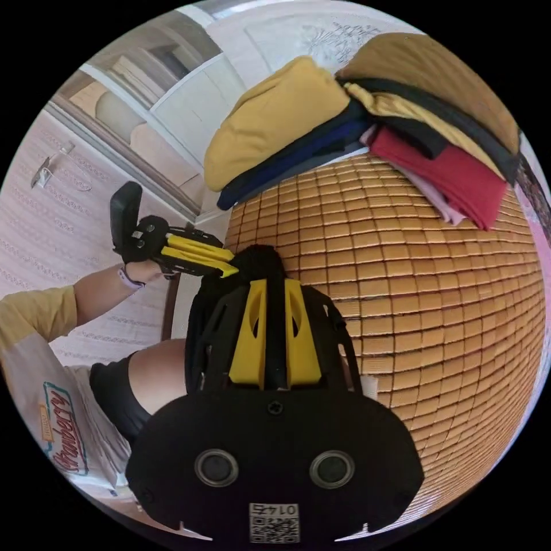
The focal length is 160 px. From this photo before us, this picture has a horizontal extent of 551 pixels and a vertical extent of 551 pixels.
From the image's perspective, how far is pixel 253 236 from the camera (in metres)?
0.25
